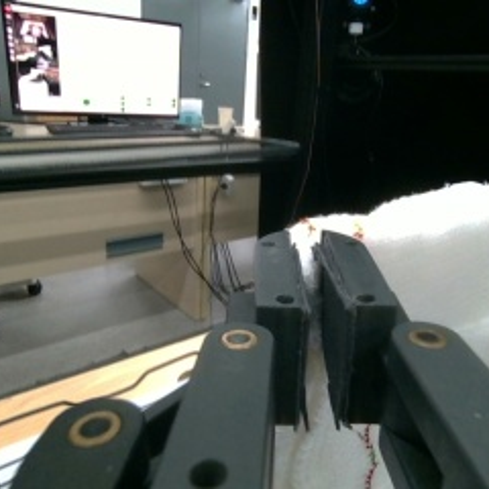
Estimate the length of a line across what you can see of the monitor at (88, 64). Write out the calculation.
Real span ≈ 59.3 cm
Edges: (7, 56), (179, 75)
Span in pixels = √((179 - 7)² + (75 - 56)²) = 173 px
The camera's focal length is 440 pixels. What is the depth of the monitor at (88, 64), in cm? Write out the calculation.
Depth = focal length × real span / span in pixels = 440 × 59.3 / 173 = 150.8 cm
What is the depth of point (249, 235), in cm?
180.9
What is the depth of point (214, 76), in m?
4.876
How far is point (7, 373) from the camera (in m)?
1.413
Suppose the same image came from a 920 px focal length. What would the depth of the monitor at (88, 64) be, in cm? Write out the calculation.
Depth = focal length × real span / span in pixels = 920 × 59.3 / 173 = 315.4 cm
